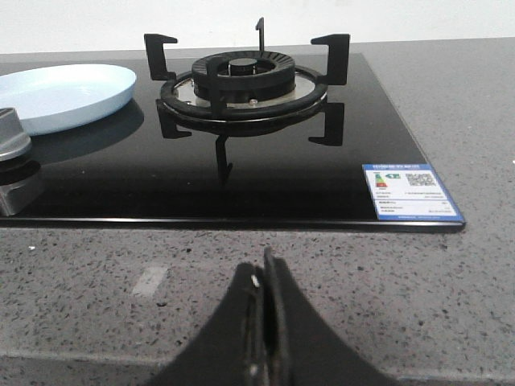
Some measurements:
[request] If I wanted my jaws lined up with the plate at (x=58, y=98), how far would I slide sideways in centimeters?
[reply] 22.0 left
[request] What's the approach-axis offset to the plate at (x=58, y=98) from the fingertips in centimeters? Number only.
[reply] 34.2
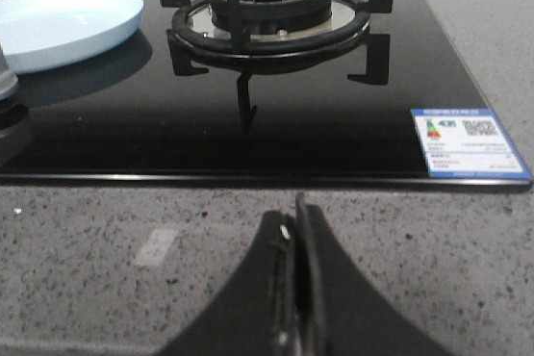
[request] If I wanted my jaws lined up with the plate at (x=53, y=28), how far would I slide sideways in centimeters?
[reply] 22.1 left
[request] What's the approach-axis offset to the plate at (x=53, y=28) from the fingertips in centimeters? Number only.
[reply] 34.5
